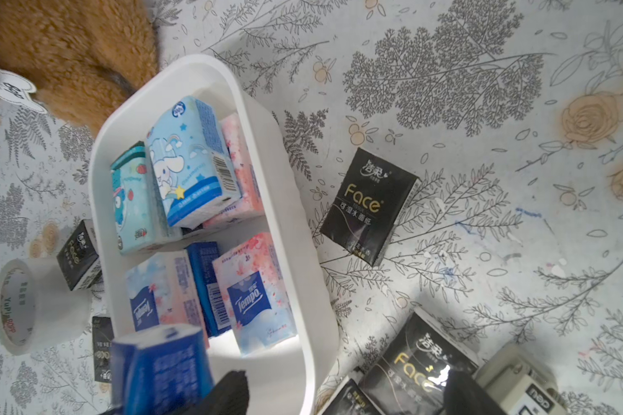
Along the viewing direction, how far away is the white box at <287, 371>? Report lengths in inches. 8.9in
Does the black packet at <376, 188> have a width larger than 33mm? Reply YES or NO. YES
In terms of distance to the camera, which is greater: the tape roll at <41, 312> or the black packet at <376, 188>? the tape roll
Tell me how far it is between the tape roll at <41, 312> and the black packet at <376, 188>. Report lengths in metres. 0.379m
